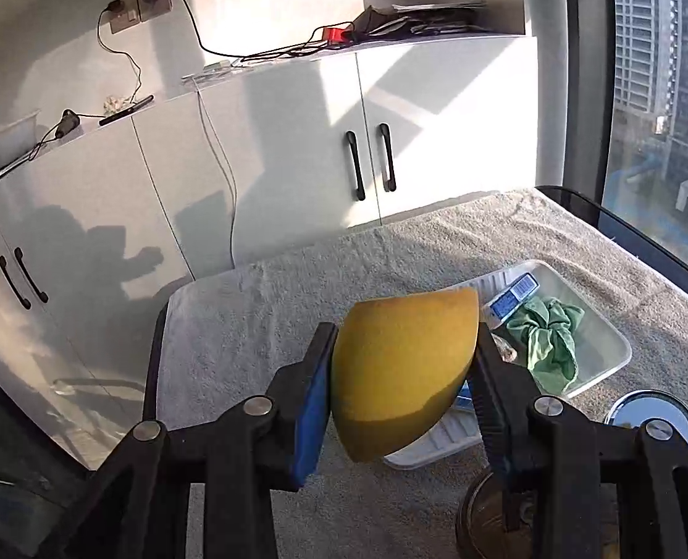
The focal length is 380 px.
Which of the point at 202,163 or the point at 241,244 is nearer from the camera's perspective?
the point at 202,163

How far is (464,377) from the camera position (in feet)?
0.314

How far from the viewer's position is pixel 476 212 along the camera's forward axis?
2.031ft

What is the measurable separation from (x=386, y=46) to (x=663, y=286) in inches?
22.62

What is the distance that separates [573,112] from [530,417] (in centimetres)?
80.5

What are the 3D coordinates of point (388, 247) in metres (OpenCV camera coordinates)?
(0.068, -0.049, 0.588)

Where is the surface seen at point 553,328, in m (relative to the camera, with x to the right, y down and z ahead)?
(0.214, 0.056, 0.352)

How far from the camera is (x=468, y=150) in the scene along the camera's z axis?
2.258ft

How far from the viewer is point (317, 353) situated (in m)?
0.103

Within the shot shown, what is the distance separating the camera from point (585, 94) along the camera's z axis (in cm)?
59.8

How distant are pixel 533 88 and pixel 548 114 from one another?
0.238 feet

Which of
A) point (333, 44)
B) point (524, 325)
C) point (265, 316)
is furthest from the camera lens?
point (333, 44)

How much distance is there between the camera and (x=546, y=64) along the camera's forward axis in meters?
0.609

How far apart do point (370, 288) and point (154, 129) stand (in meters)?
0.427

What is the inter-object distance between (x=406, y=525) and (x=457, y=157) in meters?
0.639

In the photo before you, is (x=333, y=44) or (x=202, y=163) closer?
(x=202, y=163)

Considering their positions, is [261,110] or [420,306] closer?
[420,306]

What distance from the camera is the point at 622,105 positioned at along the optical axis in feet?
1.992

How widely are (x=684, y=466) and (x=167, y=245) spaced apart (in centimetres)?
72.4

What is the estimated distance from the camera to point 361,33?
66.5cm

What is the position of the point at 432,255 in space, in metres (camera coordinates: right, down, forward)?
(0.130, -0.035, 0.550)

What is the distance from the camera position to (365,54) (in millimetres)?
545

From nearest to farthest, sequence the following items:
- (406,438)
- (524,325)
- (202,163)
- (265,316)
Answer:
(406,438), (524,325), (265,316), (202,163)
